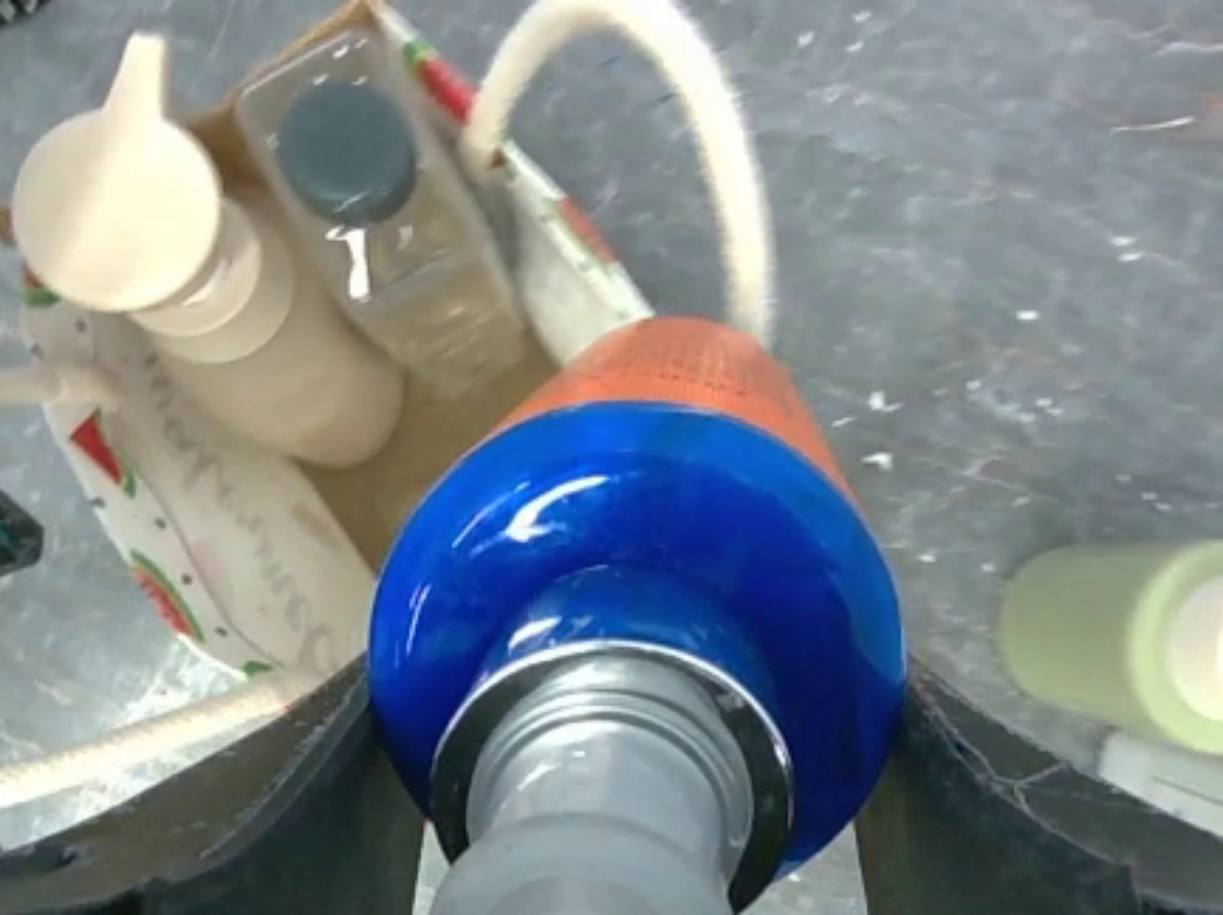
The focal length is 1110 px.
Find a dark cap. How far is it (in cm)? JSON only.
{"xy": [348, 139], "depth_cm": 28.1}
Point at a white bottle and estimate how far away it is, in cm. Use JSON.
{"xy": [128, 227], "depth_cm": 25.4}
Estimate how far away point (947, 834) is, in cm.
9.8
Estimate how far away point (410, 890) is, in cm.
12.6
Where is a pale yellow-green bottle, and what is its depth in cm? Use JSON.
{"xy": [1201, 648], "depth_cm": 32.5}
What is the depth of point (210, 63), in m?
0.46
